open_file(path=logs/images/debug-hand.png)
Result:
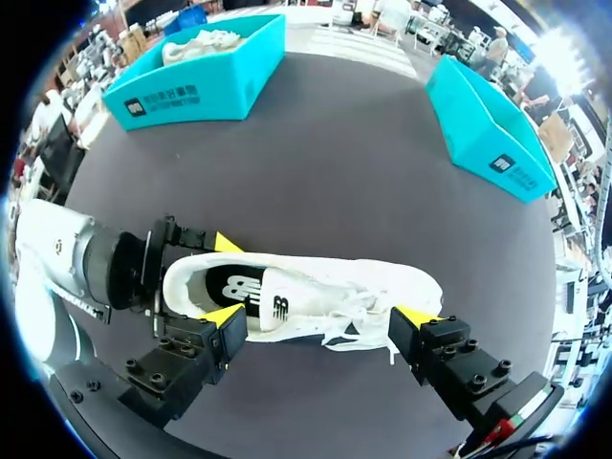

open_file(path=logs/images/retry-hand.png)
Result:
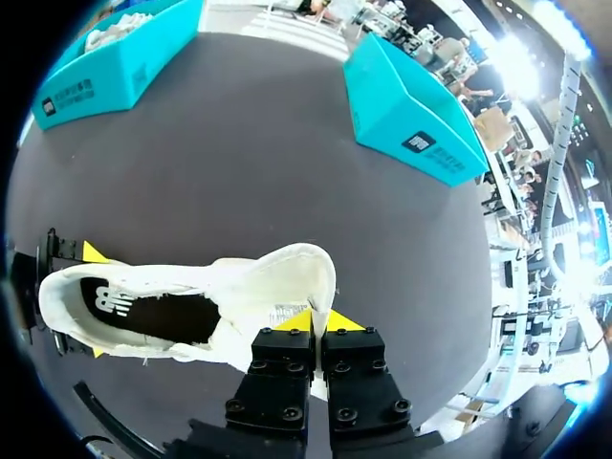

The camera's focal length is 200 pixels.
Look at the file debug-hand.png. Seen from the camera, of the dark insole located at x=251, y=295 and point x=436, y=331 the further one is the dark insole located at x=251, y=295.
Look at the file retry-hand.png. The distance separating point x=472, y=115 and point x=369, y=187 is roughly 2237 millimetres.
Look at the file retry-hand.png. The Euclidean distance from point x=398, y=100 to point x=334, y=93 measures 177 millimetres.
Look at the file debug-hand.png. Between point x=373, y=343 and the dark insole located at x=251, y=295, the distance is 134 millimetres.
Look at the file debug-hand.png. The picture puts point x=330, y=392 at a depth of 206 millimetres.
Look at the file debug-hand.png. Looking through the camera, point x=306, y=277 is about 150 millimetres away.
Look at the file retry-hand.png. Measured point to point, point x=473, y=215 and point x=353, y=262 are 563 millimetres apart.
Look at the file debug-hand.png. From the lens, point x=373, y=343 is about 177 millimetres away.
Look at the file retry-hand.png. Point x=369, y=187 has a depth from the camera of 327 millimetres.
